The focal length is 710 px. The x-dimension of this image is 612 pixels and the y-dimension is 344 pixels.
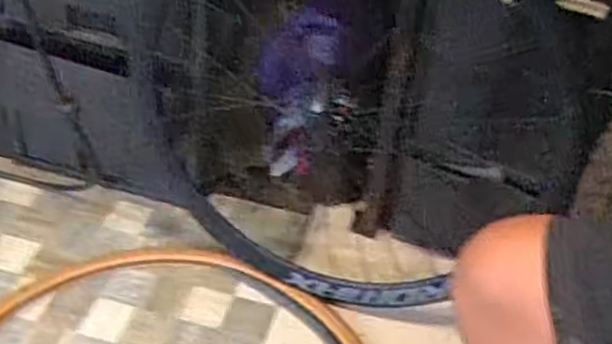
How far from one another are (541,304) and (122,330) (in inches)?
27.38

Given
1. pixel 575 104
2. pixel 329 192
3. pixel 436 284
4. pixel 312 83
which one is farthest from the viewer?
pixel 329 192

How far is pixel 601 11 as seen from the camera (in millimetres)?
793

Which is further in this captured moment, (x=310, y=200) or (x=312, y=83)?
(x=310, y=200)

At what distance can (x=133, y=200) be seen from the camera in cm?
127.0

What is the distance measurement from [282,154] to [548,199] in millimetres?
463

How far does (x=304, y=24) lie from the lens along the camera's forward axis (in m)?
1.085

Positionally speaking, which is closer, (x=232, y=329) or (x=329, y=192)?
(x=232, y=329)

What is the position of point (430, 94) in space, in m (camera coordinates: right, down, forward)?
(0.167, -0.103, 0.933)

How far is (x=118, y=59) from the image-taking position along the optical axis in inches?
42.32

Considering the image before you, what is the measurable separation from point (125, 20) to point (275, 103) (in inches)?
10.72

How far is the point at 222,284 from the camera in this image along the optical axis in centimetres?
113.9

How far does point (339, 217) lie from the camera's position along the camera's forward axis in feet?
4.122

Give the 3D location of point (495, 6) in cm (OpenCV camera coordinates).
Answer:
(22.8, -19.9, 83.3)

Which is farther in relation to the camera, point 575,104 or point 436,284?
point 436,284

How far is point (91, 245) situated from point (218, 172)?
0.241 metres

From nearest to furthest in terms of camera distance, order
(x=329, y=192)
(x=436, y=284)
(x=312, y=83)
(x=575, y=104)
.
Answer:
(x=575, y=104) → (x=436, y=284) → (x=312, y=83) → (x=329, y=192)

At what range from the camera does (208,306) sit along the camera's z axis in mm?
1114

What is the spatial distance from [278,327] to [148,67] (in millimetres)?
439

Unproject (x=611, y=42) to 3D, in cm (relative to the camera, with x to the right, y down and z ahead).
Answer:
(37.3, -15.8, 83.9)

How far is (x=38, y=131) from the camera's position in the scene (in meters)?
1.254

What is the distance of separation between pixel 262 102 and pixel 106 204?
1.098 ft

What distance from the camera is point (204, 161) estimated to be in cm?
122.1
